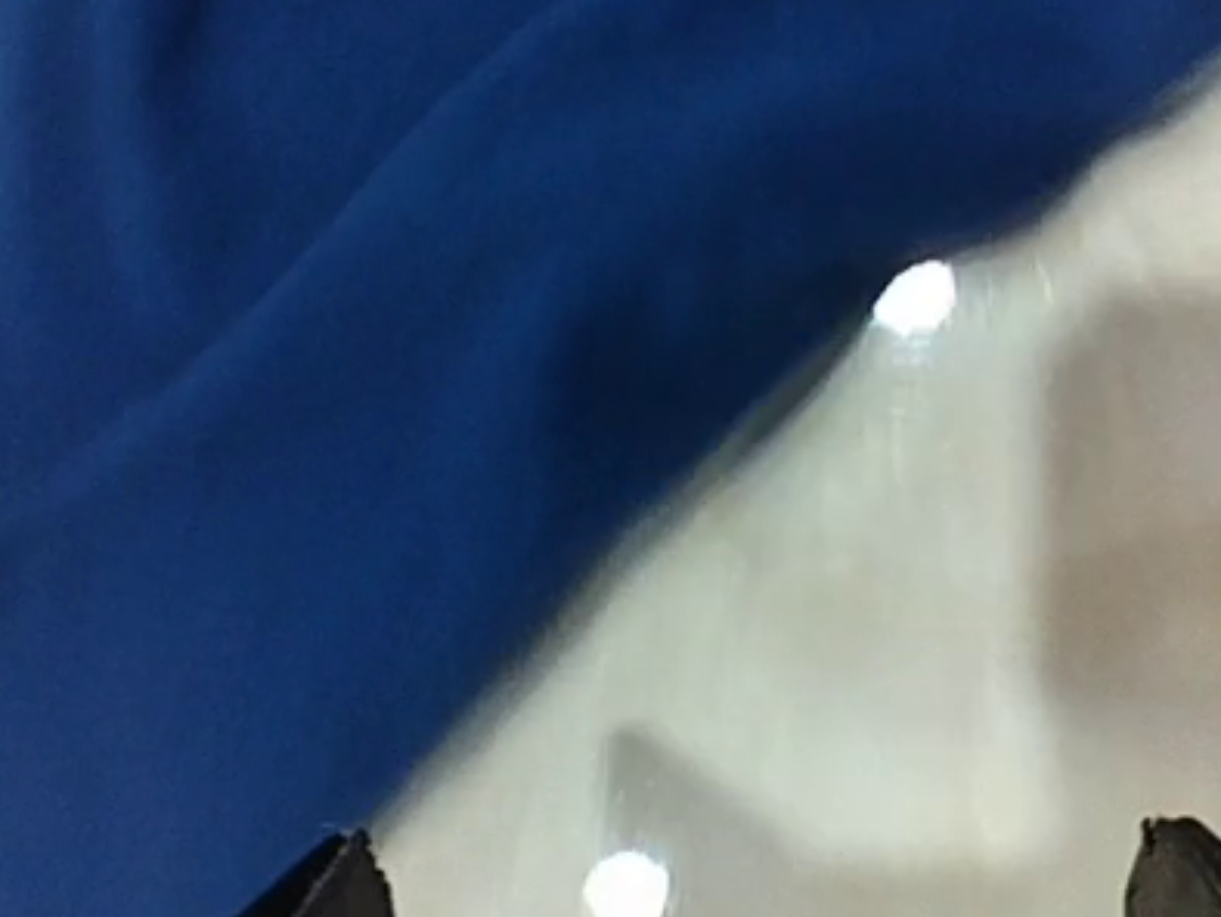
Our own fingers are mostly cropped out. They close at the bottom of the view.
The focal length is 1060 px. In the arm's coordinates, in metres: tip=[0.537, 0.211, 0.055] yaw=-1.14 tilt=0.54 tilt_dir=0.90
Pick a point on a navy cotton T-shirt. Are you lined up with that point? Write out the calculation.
Navy cotton T-shirt: pixel (450, 32)
Going straight down, the gripper lands at: (848, 750)
Gap right in the image ≈ -0.057 m
Gap up in the image ≈ 0.104 m
Image right, in the arm's axes = (cos(yaw), sin(yaw)) = (cos(-1.14), sin(-1.14)) = (0.418, -0.909)
Image up, in the arm's axes = (-sin(yaw), cos(yaw)) = (0.909, 0.418)
Move = gap right × image right + gap up × image up = -0.057 × (0.418, -0.909) + 0.104 × (0.909, 0.418) = (0.071, 0.095) m
New position = tip + move = (0.537, 0.211) + (0.071, 0.095) = (0.608, 0.306) m
Distance to move = √(0.071² + 0.095²) = 0.119 m
Lined up (within 0.02 m)? 0.119 ≥ 0.02, so no
